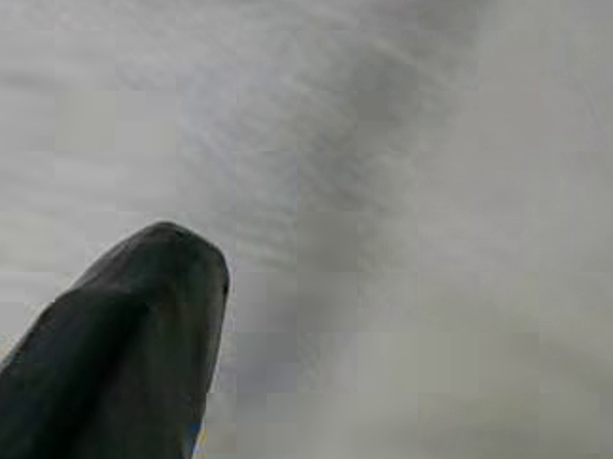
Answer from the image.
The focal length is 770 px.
Estimate the distance from the camera to point (125, 390). Use m. Number only.
0.071
If I'm looking through this camera, how far away is point (169, 441)? Use m. Number only.
0.083
What's the range from the camera to point (105, 284)? Use m. Number only.
0.082
what is distance between point (161, 414) and point (125, 390)
Use m. Number only.
0.010
So how far away from us is point (161, 414) in this picture? Use m. Number only.
0.080
What's the distance from my viewpoint to point (195, 344)? Use m. Number only.
0.092
In the actual world, point (195, 344) is how far from point (105, 284)? Use m. Number only.
0.015
